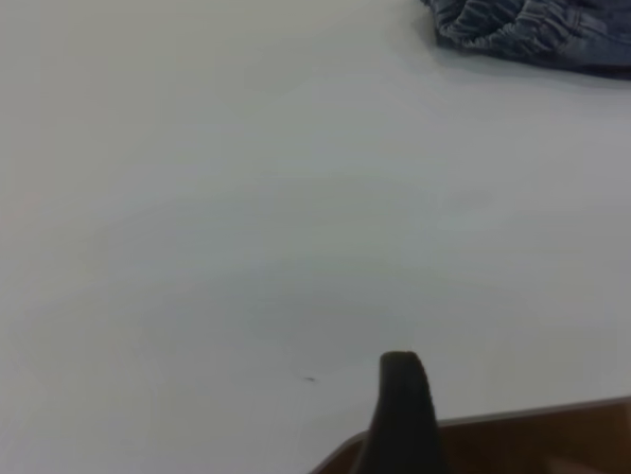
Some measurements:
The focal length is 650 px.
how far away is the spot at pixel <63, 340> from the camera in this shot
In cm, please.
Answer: Looks like 41.3 centimetres.
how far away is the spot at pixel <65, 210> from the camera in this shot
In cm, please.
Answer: Looks like 46.8 centimetres.
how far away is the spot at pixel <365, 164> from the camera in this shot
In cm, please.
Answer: Looks like 48.3 centimetres.
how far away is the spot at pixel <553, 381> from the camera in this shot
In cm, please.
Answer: Looks like 38.4 centimetres.
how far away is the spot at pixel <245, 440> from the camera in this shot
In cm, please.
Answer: Looks like 37.4 centimetres.
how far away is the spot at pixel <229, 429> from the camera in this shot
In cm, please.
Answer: Looks like 37.9 centimetres.
